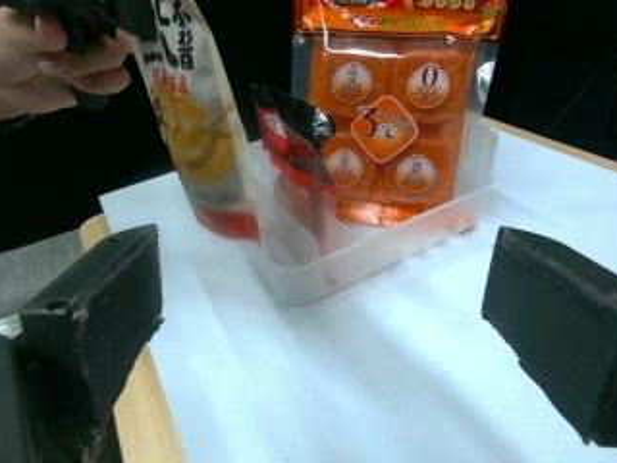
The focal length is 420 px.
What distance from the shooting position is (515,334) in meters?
0.089

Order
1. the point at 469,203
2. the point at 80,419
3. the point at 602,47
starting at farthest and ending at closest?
the point at 602,47, the point at 469,203, the point at 80,419

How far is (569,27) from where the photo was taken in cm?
138.4

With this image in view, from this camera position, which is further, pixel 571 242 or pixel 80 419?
pixel 571 242

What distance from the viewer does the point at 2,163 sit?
118.6 centimetres

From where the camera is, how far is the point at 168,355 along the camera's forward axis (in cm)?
32.3

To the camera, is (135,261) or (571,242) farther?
(571,242)

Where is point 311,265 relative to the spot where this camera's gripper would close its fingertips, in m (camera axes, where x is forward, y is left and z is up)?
(0.204, 0.000, -0.019)

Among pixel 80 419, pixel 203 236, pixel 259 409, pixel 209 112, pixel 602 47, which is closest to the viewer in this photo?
pixel 80 419

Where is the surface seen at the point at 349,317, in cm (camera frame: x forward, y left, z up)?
(33.9, -3.3, -6.9)

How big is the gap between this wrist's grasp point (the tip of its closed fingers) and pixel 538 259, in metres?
0.052

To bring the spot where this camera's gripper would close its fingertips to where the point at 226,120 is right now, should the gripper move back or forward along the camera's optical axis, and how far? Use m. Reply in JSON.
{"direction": "forward", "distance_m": 0.077}

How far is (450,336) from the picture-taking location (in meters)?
0.316

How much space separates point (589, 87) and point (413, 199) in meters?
1.363

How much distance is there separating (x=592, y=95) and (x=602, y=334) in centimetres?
169.0

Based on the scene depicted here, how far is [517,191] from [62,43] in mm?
431

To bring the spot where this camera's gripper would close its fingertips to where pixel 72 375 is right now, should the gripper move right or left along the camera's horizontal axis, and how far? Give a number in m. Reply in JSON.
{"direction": "left", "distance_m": 0.034}

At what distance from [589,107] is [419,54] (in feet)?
4.545

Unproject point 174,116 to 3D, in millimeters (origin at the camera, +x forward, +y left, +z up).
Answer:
(207, 68, 58)

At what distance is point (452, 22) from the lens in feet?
1.212

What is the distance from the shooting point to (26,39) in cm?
24.5

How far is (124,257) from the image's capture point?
0.229 ft

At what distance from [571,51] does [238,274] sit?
4.927ft

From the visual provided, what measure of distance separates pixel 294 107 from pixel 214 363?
0.656ft

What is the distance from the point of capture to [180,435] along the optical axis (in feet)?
0.889

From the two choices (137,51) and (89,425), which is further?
(137,51)

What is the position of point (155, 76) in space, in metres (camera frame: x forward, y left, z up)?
(0.207, 0.078, 0.079)
